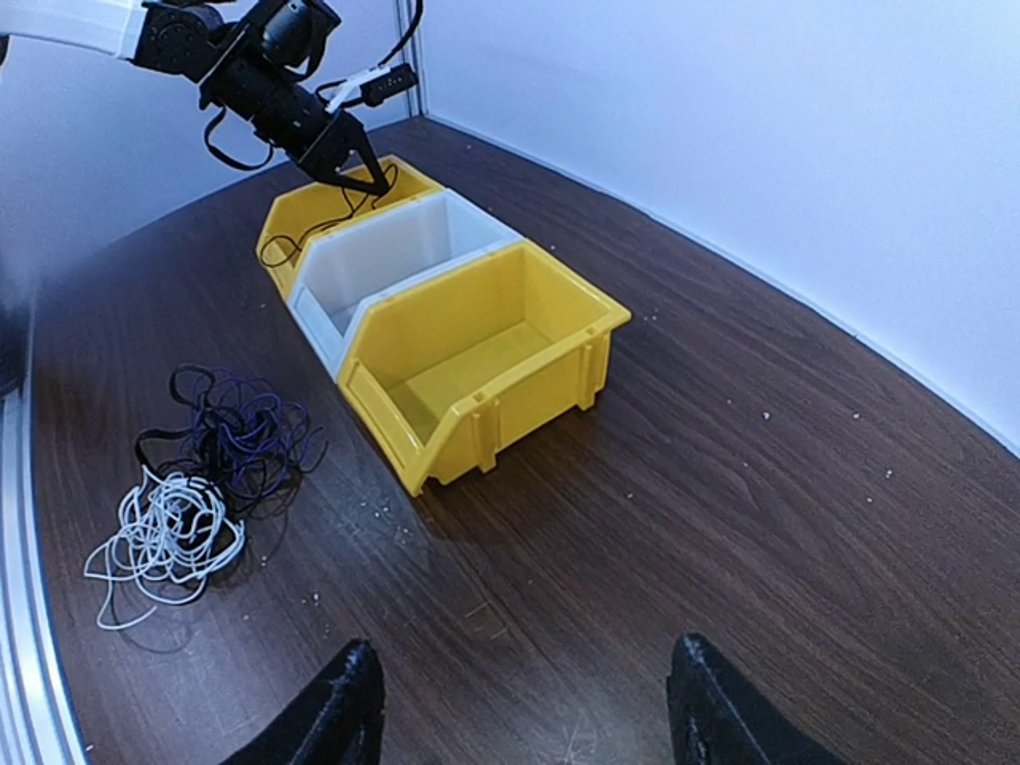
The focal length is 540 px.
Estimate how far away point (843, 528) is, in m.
0.320
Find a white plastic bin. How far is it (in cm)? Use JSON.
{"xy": [356, 266], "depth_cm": 47.3}
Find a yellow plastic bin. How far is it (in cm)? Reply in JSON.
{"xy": [480, 354], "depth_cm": 44.2}
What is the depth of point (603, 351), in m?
0.365
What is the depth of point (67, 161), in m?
0.557
